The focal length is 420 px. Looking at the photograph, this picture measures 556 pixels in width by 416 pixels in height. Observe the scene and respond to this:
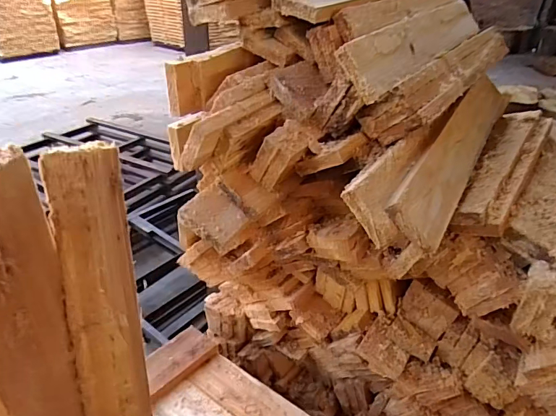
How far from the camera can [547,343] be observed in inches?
19.82

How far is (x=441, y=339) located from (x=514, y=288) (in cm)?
15.9

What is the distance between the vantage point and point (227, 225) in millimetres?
522

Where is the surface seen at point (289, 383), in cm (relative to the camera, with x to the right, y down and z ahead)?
(2.4, 35.7, 83.4)

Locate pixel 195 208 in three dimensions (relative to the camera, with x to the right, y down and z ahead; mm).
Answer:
(-102, 1, 524)

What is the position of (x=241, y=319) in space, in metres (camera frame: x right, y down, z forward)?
(-0.072, 0.221, 0.819)

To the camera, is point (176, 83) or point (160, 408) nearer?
point (176, 83)

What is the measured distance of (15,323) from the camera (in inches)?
7.71

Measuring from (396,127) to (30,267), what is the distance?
0.44m

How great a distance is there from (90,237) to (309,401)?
715 millimetres

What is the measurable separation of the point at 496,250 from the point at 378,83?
0.27 meters

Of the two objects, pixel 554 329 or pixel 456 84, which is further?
pixel 456 84

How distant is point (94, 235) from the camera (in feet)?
0.77

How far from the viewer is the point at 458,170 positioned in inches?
21.81

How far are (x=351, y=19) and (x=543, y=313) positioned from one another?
1.443 ft

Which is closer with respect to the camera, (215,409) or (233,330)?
(215,409)

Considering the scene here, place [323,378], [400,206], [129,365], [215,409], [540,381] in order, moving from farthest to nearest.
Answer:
1. [323,378]
2. [215,409]
3. [540,381]
4. [400,206]
5. [129,365]

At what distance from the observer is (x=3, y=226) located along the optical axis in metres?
0.20

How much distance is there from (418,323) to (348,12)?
1.540 feet

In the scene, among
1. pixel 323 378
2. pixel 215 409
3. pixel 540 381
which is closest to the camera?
pixel 540 381

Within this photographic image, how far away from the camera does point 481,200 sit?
0.53 metres

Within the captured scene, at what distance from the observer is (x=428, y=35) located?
0.65m

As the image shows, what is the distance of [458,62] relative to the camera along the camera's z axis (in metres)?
0.64
